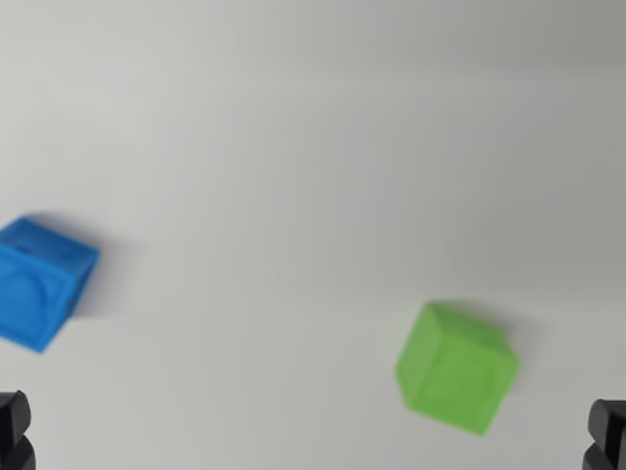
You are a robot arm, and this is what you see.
Q: How far apart, point to point, are the surface at (x=207, y=78) and the blue cube near (x=24, y=283)?
[1] 6.3 inches [2] 13.8 inches
A: [1] 6.3 inches
Q: How far apart, point to point, are the green cube near (x=457, y=368) and the white desk near (x=327, y=76)?
[1] 12.9 inches [2] 2.7 inches [3] 7.7 inches [4] 4.6 inches
A: [3] 7.7 inches
Q: How far apart, point to point, are the surface at (x=438, y=232) and the surface at (x=220, y=239)?
[1] 5.6 inches [2] 8.4 inches [3] 12.7 inches
A: [1] 5.6 inches
Q: How far apart, point to point, are the surface at (x=522, y=398) and the surface at (x=305, y=207)?
[1] 12.0 inches [2] 5.4 inches [3] 8.1 inches [4] 3.7 inches
A: [3] 8.1 inches
